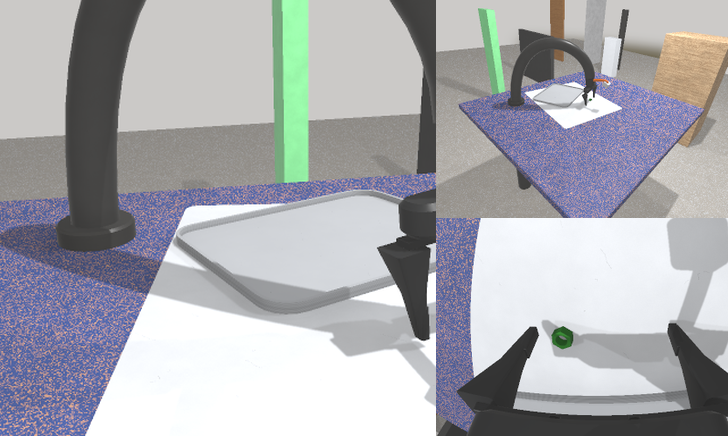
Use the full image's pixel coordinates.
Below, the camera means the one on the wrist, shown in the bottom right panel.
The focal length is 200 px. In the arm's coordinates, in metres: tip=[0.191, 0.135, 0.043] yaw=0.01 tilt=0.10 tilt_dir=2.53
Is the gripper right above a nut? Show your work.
Nut: pixel (561, 341)
Going straight down, the gripper lands at: (603, 322)
Error right in the picture ≈ -0.036 m
Error up in the picture ≈ -0.018 m
Picture right, in the arm's axes = (cos(yaw), sin(yaw)) = (cos(0.01), sin(0.01)) = (1.000, 0.010)
Picture up, in the arm's axes = (-sin(yaw), cos(yaw)) = (-0.010, 1.000)
Move = error right × picture right + error up × picture up = -0.036 × (1.000, 0.010) + (-0.018) × (-0.010, 1.000) = (-0.036, -0.018) m
New position = tip + move = (0.191, 0.135) + (-0.036, -0.018) = (0.155, 0.117) m
Length of the move = √((-0.036)² + (-0.018)²) = 0.040 m
Lined up (within 0.02 m)? 0.040 ≥ 0.02, so no
